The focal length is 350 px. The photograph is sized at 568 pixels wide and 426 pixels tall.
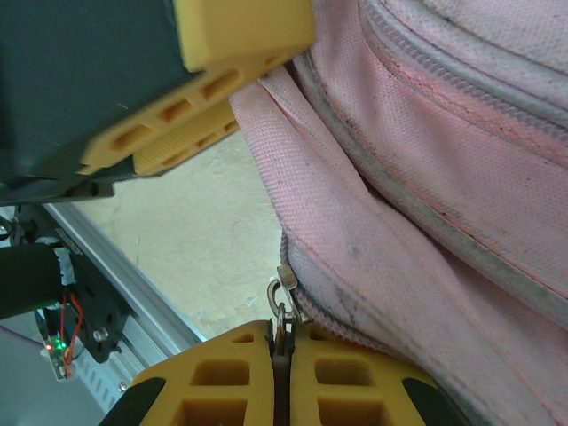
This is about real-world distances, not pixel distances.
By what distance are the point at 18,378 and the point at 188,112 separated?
51.7 cm

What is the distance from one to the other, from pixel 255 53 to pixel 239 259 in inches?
6.96

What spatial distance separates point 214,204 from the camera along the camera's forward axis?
23.8 cm

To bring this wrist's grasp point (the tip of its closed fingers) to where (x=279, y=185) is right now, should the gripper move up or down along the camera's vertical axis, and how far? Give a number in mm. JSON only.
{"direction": "up", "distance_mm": 40}

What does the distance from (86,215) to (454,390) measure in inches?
13.28

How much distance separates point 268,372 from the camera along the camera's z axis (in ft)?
0.213

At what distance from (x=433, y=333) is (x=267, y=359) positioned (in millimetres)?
34

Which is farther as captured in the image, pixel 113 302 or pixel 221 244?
pixel 113 302

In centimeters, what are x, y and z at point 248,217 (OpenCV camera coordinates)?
(-2.1, 0.4, 22.4)

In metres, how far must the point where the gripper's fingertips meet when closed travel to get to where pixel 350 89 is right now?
0.071

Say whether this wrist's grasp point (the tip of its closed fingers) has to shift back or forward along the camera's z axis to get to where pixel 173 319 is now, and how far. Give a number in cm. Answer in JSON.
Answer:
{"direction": "forward", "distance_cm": 17.7}

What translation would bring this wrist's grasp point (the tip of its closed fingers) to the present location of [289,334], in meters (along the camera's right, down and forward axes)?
(0.001, -0.005, -0.013)

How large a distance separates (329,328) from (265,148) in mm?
43

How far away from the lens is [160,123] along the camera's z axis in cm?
7.1

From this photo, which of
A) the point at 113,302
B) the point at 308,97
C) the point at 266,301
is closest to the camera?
the point at 308,97

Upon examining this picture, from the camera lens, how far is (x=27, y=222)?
360 mm

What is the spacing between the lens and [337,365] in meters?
0.071

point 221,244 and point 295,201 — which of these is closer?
point 295,201

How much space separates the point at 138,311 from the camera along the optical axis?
0.292 m

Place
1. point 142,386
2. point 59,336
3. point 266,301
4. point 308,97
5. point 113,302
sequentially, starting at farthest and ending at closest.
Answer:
point 59,336 → point 113,302 → point 266,301 → point 308,97 → point 142,386

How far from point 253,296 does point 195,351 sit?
15.7cm

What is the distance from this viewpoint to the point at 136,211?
0.931 feet

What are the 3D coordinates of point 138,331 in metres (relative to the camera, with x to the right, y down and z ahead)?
(-0.122, 0.103, 0.296)

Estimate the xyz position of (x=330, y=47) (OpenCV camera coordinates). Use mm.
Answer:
(14, -47, 100)

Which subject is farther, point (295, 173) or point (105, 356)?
point (105, 356)

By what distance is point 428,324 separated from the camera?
71mm

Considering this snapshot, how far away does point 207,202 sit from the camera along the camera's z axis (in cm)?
24.2
